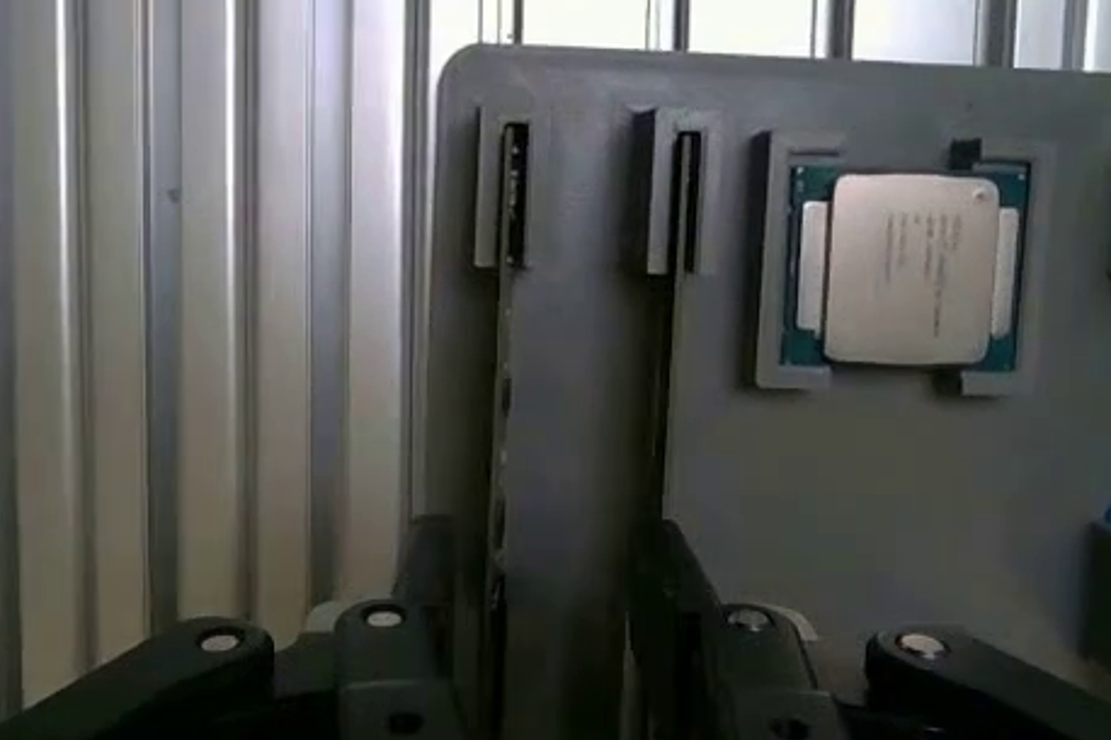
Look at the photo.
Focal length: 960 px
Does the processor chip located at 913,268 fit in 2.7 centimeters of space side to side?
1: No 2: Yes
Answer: 1
